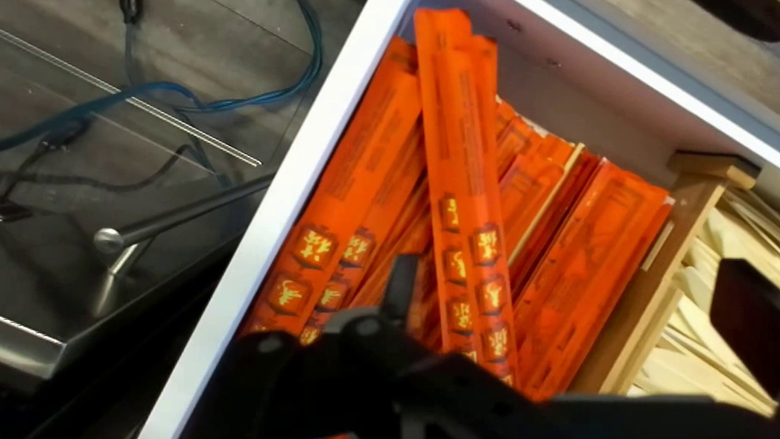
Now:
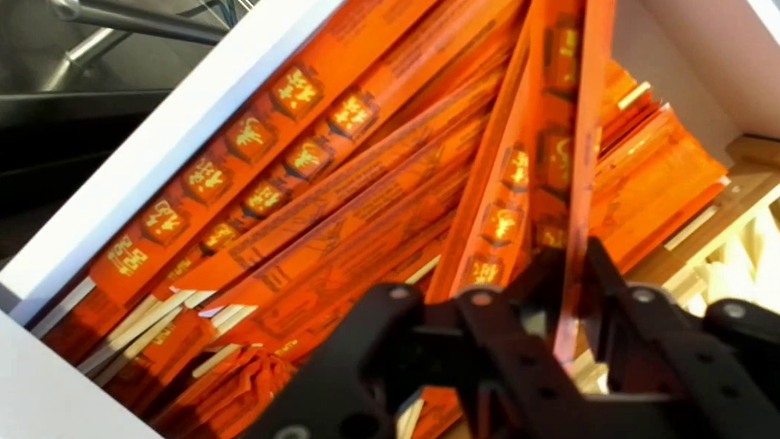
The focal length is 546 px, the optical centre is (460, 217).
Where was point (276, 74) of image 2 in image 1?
[293, 239]
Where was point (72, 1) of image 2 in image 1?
[114, 235]
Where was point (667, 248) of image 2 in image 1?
[644, 269]
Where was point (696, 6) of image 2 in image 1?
[599, 78]
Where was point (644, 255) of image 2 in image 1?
[627, 281]
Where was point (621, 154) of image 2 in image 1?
[582, 207]
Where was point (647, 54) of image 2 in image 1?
[575, 114]
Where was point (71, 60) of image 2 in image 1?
[114, 274]
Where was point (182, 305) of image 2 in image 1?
out of view
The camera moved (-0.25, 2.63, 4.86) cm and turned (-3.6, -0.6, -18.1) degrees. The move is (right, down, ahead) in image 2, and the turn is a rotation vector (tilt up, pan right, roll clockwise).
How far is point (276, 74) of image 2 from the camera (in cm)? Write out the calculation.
Match in image 1: (293, 239)
Lens distortion: small
With the camera's turn undone = (293, 239) rotated by (3.6, 0.6, 18.1) degrees = (306, 153)
Parallax in y = 153 - 74 = 79 px
Pixels from centre = 153 - 217 = -64 px
Depth = (focal length * move down - pixels from centre * move ahead) / parallax = (546 * 2.63 - (-64) * 4.86) / 79 = (1435.98 - (-311.04)) / 79 = 1747.02 / 79 = 22.1 cm
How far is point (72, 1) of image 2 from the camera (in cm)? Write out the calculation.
Match in image 1: (114, 235)
Lens distortion: small
With the camera's turn undone = (114, 235) rotated by (3.6, 0.6, 18.1) degrees = (137, 94)
Parallax in y = 94 - 1 = 93 px
Pixels from centre = 94 - 217 = -123 px
Depth = (focal length * move down - pixels from centre * move ahead) / parallax = (546 * 2.63 - (-123) * 4.86) / 93 = (1435.98 - (-597.78)) / 93 = 2033.76 / 93 = 21.9 cm
